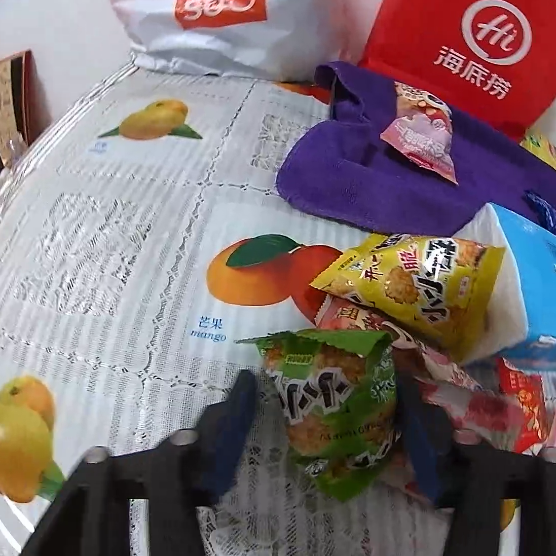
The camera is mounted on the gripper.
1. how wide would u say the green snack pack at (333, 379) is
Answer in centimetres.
~4.0 centimetres
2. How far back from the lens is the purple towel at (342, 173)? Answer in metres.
~0.164 metres
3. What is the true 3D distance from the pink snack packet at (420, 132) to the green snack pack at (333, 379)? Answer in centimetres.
~22.2 centimetres
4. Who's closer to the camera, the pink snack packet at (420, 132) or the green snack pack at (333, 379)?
the green snack pack
